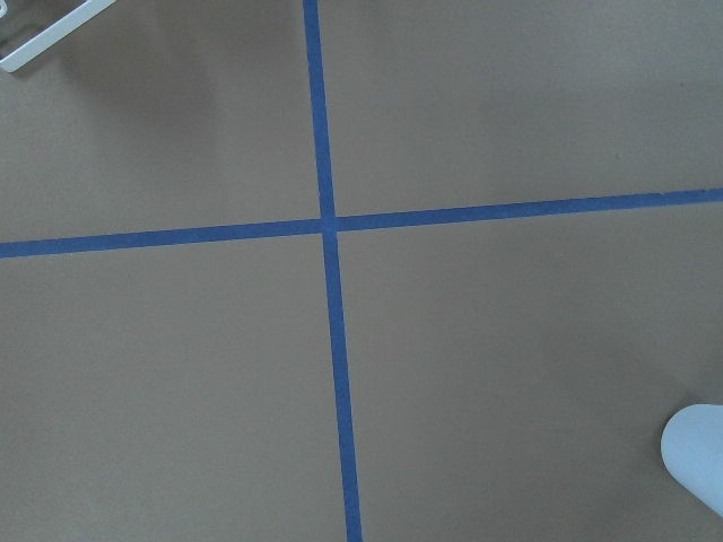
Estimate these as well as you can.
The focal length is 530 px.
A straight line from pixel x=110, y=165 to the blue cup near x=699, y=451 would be 0.414 m long.
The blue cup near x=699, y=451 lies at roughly 0.313 m from the camera.
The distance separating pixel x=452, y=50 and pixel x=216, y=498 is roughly 0.344 m.
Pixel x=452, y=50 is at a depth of 0.365 m.
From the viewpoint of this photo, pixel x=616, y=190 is 0.367 m away.
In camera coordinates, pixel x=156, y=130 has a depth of 0.354 m.
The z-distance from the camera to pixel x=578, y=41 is 0.369 m.
